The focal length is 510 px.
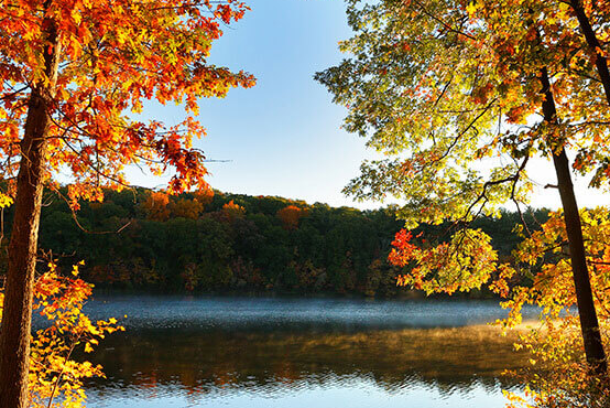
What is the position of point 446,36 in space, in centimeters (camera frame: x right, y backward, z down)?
(272, -963, -320)

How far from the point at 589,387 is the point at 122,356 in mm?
24540

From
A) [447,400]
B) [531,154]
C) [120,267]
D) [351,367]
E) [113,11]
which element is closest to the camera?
[113,11]

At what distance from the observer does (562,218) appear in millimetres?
9191

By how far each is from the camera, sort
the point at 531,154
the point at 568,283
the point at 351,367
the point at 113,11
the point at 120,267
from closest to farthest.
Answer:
the point at 113,11 < the point at 531,154 < the point at 568,283 < the point at 351,367 < the point at 120,267

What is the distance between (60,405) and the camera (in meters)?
8.70

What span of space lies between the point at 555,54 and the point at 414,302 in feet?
221

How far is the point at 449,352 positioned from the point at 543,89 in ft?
82.9

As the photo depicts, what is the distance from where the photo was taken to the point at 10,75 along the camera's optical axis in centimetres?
602

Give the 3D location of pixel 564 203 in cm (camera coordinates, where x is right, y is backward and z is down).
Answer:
(445, -861, -1)

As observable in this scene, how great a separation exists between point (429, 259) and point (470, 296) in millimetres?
66146

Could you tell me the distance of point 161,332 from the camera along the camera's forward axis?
117 feet

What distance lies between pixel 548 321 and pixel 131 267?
75.7 m

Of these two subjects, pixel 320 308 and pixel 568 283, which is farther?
pixel 320 308

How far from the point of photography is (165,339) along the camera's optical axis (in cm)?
3310

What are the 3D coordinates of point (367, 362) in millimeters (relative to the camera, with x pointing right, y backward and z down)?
(3453, -28110, 8642)

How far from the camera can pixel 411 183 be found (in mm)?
10489

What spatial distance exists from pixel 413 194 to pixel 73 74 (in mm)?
6584

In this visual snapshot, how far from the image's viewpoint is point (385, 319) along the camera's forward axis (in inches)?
1929

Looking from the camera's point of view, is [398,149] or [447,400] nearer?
[398,149]

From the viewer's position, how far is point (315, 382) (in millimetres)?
23831

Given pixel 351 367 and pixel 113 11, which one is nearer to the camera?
pixel 113 11

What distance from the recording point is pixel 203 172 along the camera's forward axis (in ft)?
17.4
